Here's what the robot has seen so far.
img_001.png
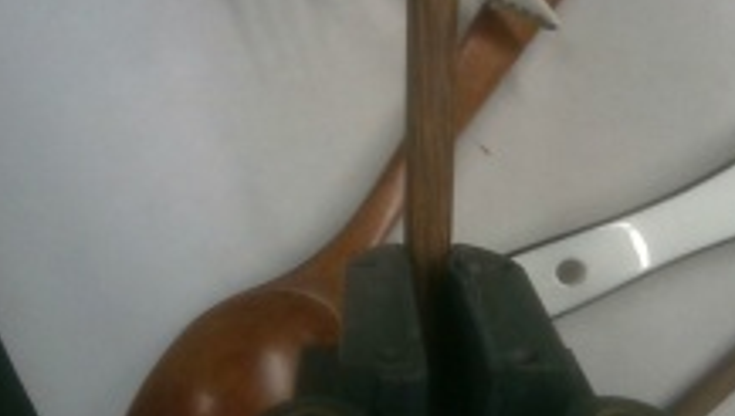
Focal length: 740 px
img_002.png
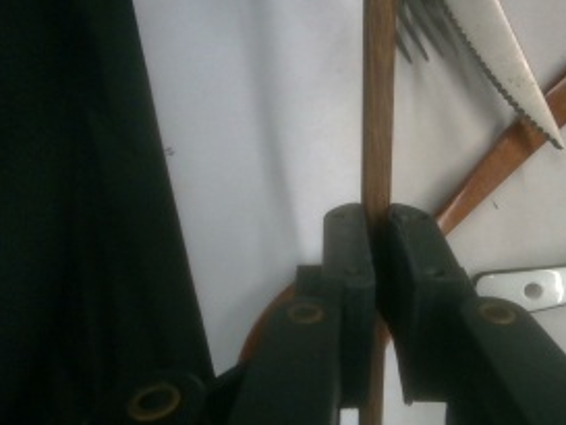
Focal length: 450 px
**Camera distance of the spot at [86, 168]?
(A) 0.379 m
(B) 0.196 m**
(B)

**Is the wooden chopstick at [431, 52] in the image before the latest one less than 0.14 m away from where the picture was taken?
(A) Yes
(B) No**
(A)

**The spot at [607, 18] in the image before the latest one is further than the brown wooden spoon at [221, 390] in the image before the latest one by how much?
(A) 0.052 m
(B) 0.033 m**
(B)

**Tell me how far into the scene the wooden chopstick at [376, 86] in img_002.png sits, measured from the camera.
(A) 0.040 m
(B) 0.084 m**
(B)

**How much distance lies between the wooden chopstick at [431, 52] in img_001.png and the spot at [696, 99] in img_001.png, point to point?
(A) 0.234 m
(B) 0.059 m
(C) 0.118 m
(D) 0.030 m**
(C)

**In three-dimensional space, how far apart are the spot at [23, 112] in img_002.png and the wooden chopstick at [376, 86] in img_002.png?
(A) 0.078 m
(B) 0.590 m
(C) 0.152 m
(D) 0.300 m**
(C)

